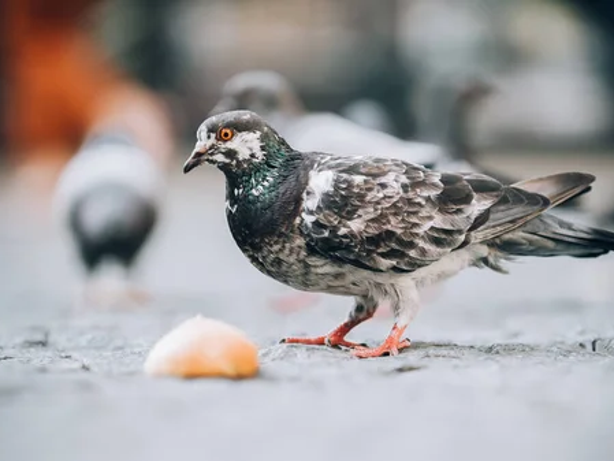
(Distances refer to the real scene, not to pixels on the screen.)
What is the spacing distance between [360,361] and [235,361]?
50 centimetres

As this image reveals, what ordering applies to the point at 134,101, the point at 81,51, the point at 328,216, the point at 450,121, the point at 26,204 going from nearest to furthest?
the point at 328,216
the point at 450,121
the point at 134,101
the point at 26,204
the point at 81,51

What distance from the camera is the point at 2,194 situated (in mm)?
13239

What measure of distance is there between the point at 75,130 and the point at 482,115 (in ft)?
19.4

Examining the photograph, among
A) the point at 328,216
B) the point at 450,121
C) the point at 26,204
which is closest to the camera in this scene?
the point at 328,216

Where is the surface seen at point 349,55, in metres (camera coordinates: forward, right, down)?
(16.68, 0.64, -2.63)

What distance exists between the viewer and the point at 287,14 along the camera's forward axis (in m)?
16.4

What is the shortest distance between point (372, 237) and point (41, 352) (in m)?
1.54

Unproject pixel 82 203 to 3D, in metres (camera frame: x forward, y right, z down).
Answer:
(6.77, -1.36, -0.17)

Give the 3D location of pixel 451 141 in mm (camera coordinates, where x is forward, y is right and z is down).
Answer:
(6450, 844, -517)

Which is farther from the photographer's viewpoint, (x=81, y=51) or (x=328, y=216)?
(x=81, y=51)

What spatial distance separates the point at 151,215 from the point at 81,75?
8.73 metres

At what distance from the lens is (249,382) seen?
3.62m

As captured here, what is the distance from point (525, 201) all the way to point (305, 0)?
12656 millimetres

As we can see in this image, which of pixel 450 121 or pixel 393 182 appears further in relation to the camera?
pixel 450 121

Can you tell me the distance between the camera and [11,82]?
1527 centimetres

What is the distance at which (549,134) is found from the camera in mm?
15968

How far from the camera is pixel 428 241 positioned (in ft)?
13.0

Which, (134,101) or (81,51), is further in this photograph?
(81,51)

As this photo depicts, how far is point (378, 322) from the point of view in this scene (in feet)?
18.7

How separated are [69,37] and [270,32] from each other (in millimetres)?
2990

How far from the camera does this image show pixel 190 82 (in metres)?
16.5

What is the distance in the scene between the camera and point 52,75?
15103 mm
